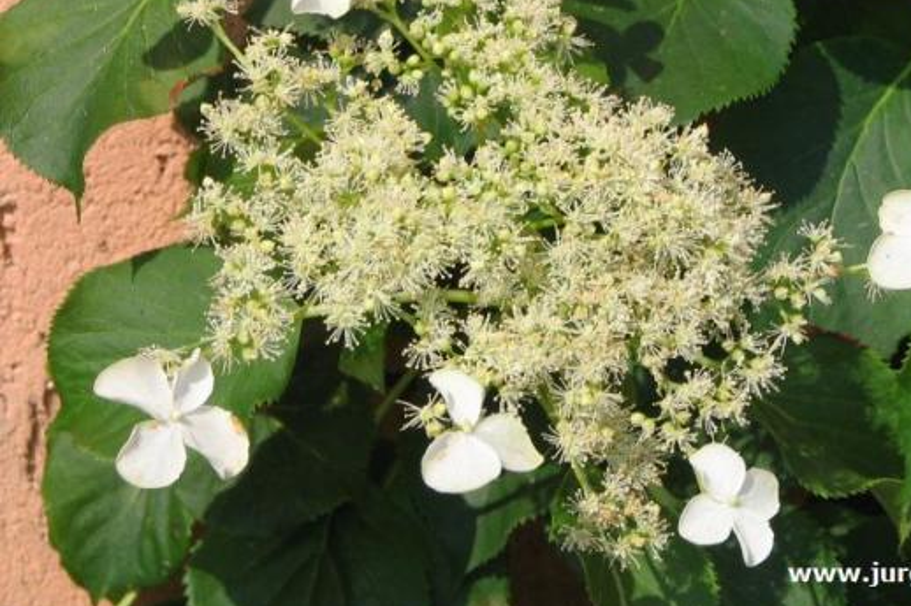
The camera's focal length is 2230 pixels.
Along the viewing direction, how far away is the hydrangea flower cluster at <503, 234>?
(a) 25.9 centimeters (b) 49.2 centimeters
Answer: (b)
